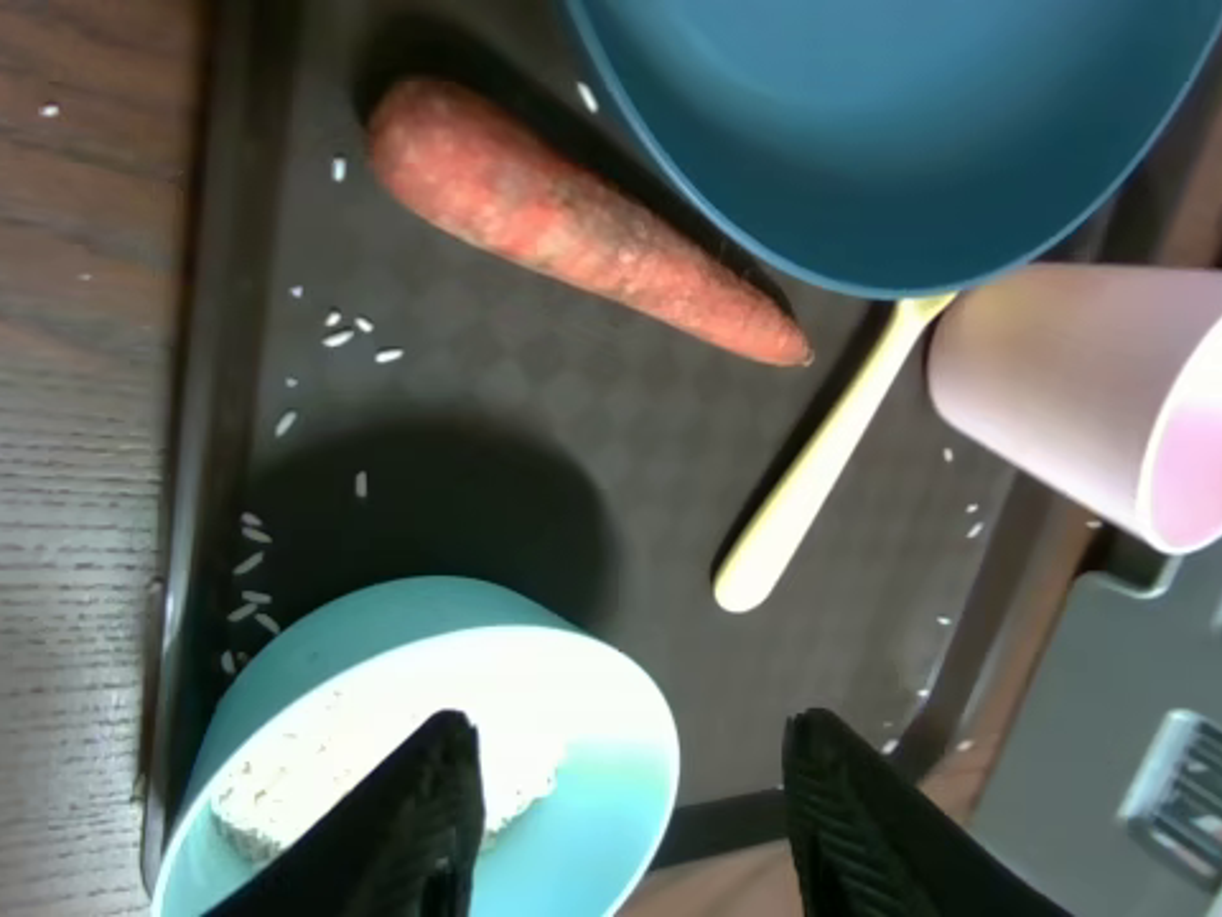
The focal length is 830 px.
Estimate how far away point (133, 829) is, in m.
0.201
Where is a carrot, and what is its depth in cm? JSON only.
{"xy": [462, 164], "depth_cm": 15.7}
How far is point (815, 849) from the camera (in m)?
0.076
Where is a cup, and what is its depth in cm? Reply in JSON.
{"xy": [1131, 378], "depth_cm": 20.4}
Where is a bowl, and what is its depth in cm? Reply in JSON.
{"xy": [441, 632], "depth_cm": 16.8}
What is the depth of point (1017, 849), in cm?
38.9
